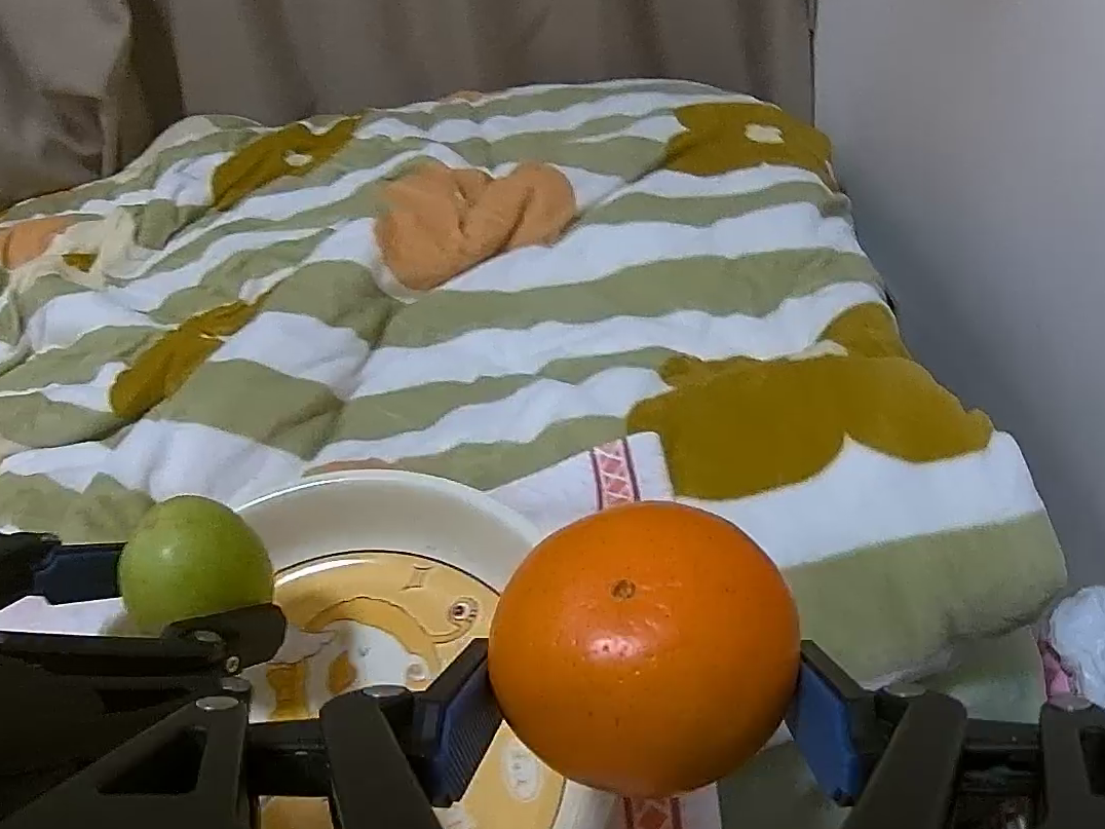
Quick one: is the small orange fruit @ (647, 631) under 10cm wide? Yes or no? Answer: yes
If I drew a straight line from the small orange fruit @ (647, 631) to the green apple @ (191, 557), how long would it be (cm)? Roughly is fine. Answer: 16
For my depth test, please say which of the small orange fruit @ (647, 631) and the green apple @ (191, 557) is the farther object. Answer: green apple
